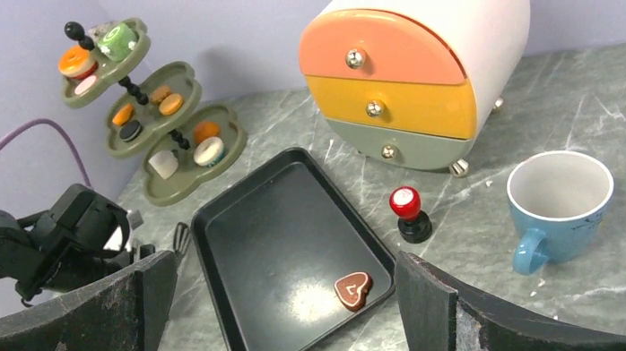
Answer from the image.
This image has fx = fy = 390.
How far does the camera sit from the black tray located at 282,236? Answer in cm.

around 60.2 centimetres

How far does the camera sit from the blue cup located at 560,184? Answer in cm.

around 39.2 centimetres

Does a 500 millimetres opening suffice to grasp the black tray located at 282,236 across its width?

yes

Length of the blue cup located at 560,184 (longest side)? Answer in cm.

around 11.1 centimetres

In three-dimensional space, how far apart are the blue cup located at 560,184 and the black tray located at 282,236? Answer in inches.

around 14.3 inches

